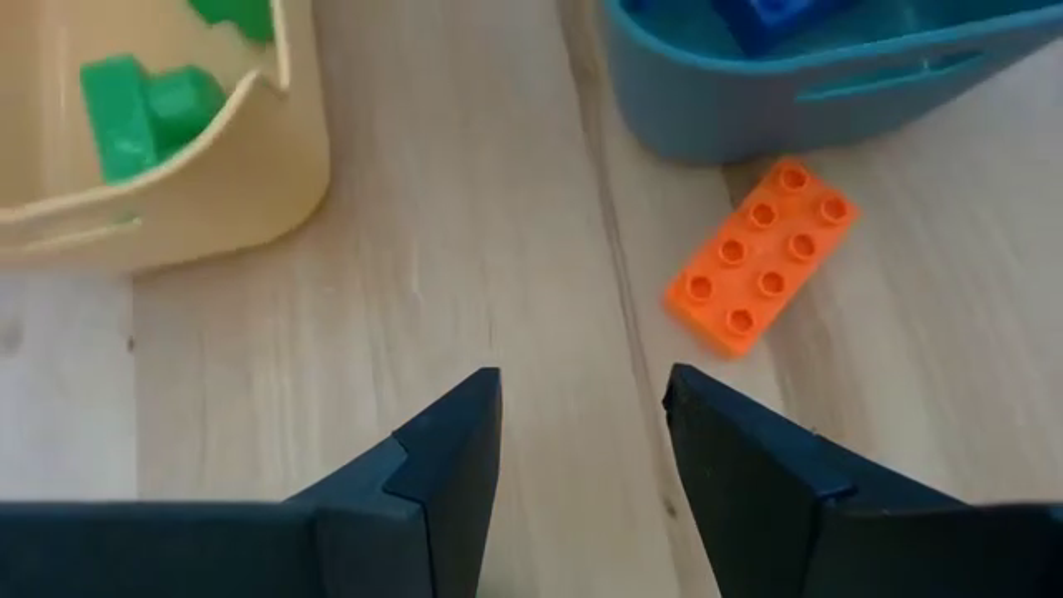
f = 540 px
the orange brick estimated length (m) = 0.069
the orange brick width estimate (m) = 0.033
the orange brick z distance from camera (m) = 0.180
